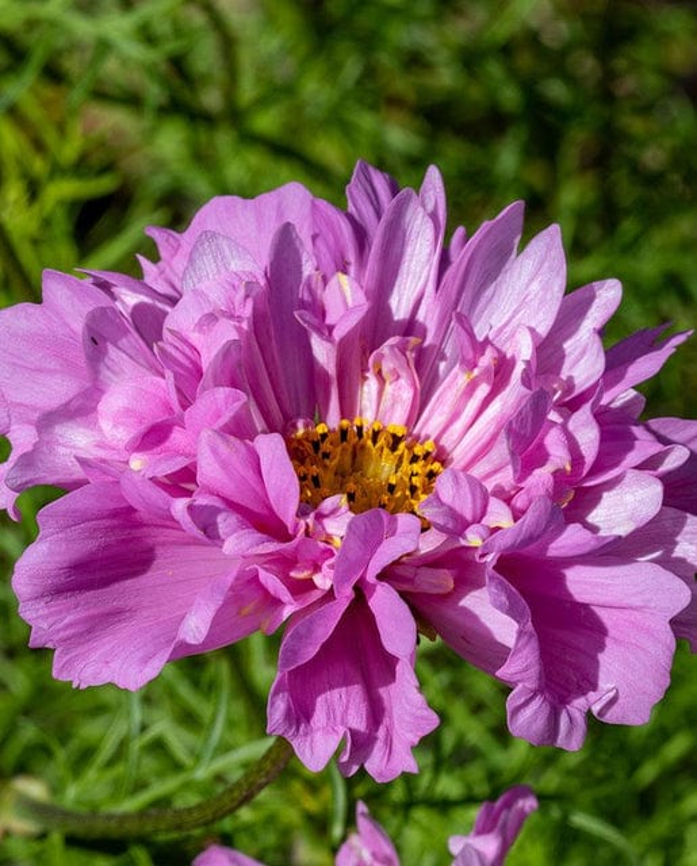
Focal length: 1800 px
Hey, how wide's the ruffled petal @ (114,587)?
Answer:
0.8 in.
How long is the yellow disc floret in actual size?
Answer:
0.6 in.
How far does the ruffled petal @ (114,587) lie from the point of view of this shot?
Answer:
6.8 in.
